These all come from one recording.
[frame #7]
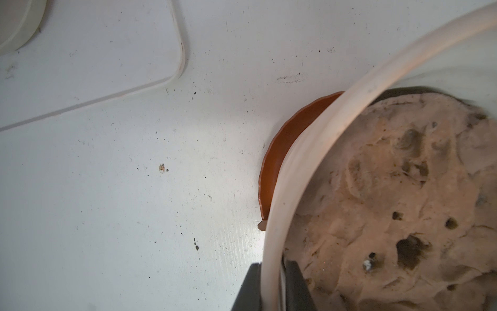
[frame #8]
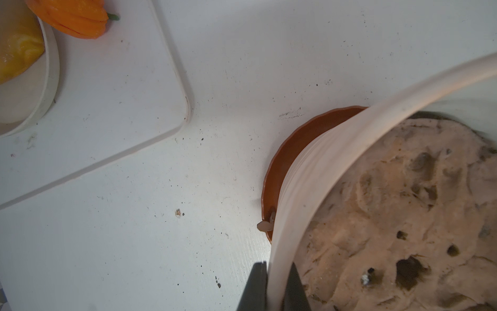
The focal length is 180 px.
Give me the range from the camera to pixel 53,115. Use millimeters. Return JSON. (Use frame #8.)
{"answer_mm": 250}

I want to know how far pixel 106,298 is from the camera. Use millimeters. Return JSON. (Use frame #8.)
{"answer_mm": 252}

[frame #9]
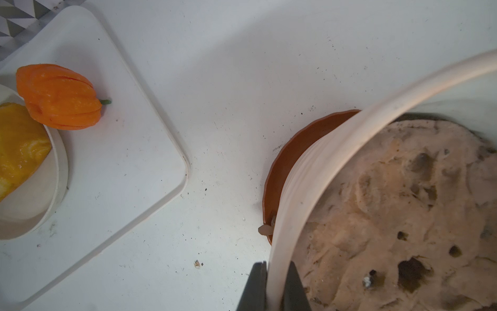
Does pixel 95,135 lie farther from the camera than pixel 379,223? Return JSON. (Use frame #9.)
{"answer": true}

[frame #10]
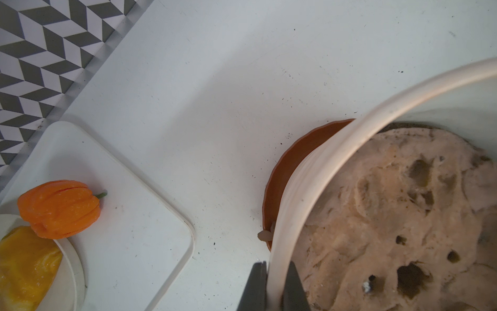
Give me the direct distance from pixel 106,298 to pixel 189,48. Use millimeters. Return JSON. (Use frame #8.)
{"answer_mm": 335}

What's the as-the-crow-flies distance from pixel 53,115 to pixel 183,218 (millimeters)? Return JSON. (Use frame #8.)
{"answer_mm": 212}

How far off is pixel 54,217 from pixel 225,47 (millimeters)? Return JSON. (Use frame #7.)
{"answer_mm": 318}

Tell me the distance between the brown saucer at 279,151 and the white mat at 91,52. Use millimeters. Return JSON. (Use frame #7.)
{"answer_mm": 253}

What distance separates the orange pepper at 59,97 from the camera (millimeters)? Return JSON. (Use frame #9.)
{"answer_mm": 199}

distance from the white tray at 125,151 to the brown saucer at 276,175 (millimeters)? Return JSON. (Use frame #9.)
{"answer_mm": 206}

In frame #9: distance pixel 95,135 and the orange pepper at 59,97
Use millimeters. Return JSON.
{"answer_mm": 67}

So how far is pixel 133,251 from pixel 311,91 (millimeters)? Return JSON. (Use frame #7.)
{"answer_mm": 305}

